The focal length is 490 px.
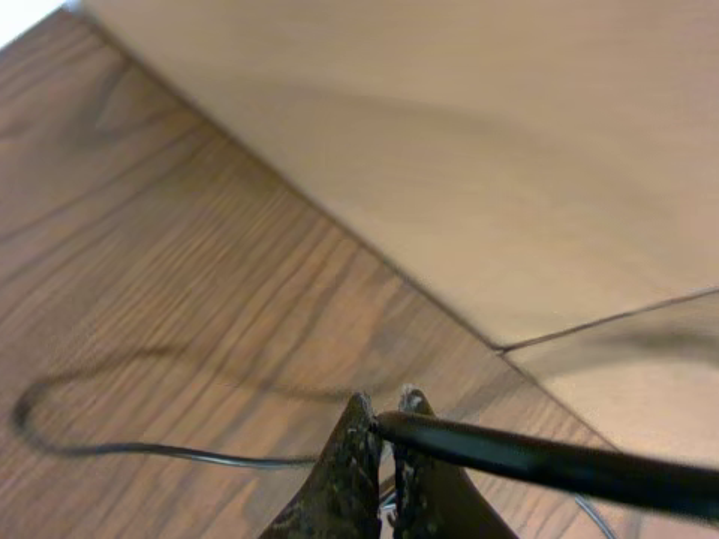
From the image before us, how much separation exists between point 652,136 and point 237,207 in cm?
27.1

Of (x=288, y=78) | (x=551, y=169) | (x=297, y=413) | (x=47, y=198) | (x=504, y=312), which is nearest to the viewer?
(x=551, y=169)

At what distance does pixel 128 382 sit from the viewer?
30.3 cm

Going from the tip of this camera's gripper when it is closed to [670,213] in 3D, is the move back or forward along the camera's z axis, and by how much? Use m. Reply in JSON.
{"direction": "forward", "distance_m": 0.040}

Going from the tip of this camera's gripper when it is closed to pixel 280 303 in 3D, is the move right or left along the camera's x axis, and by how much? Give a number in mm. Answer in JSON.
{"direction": "left", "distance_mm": 55}

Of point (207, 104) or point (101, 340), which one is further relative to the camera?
point (207, 104)

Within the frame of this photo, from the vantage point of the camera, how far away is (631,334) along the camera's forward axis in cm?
20.1

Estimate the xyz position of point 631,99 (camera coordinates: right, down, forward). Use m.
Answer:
(0.066, -0.041, 0.114)

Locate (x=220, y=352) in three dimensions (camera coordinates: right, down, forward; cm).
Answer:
(-8.7, 5.3, 31.1)

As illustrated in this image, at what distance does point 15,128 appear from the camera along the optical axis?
34.2 cm

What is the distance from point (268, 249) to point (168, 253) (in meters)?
0.07

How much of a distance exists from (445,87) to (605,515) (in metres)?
0.29

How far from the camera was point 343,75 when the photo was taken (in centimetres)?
19.4

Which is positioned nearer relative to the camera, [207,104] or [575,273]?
[575,273]

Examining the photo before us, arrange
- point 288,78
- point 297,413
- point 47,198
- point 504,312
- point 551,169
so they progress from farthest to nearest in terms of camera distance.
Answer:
point 47,198, point 297,413, point 504,312, point 288,78, point 551,169

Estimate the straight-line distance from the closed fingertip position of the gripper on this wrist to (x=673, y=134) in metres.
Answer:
0.10

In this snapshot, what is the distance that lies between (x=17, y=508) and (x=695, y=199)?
1.170 feet

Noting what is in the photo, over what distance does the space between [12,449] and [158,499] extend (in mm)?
89

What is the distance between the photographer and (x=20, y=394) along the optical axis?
0.30 m

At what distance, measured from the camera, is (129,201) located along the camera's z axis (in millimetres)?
334

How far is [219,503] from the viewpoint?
288mm

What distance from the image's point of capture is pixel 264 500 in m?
0.29

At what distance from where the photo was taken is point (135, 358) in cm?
30.7

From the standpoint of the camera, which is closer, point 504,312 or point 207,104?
point 504,312

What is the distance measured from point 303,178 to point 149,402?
17.0cm

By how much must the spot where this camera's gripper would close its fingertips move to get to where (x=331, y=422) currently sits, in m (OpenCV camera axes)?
(-0.021, 0.061, 0.210)

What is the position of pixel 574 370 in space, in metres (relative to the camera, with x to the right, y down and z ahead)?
(0.121, 0.057, 0.268)
